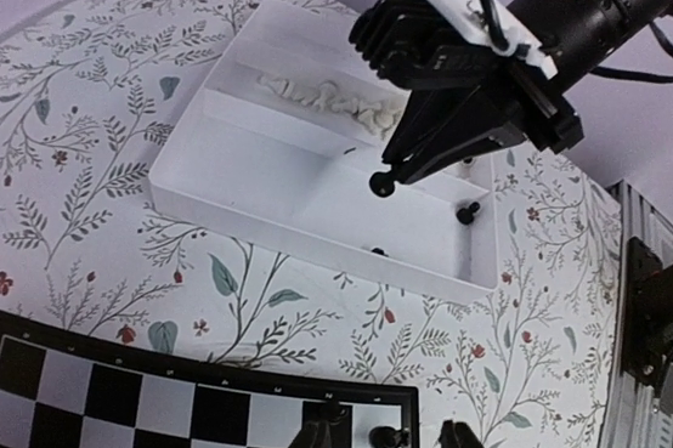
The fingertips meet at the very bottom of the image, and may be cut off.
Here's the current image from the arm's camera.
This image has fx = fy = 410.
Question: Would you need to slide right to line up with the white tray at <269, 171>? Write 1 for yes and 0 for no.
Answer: 0

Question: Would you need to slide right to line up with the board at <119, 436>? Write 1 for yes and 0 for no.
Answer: 0

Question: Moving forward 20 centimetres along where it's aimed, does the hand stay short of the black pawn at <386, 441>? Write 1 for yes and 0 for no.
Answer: 0

